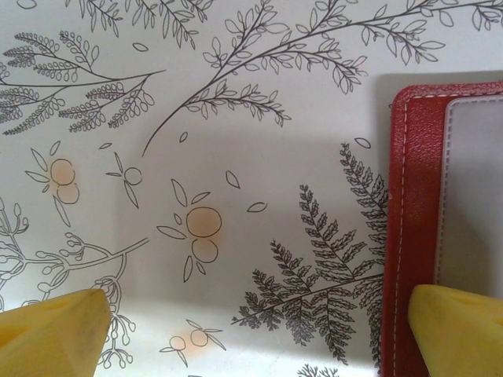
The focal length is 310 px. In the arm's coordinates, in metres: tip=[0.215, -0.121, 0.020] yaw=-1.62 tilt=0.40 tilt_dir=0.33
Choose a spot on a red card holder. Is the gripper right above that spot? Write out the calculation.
Red card holder: at (418, 113)
Going straight down, the gripper lands at: (264, 286)
Gap right in the picture ≈ 0.045 m
Gap up in the picture ≈ 0.055 m
Picture right, in the arm's axes = (cos(yaw), sin(yaw)) = (cos(-1.62), sin(-1.62)) = (-0.049, -0.999)
Picture up, in the arm's axes = (-sin(yaw), cos(yaw)) = (0.999, -0.049)
Move = gap right × picture right + gap up × picture up = 0.045 × (-0.049, -0.999) + 0.055 × (0.999, -0.049) = (0.053, -0.048) m
Goal = tip + move = (0.215, -0.121) + (0.053, -0.048) = (0.268, -0.169) m
Length of the move = √(0.053² + (-0.048)²) = 0.072 m
Lined up (within 0.02 m)? 0.072 ≥ 0.02, so no
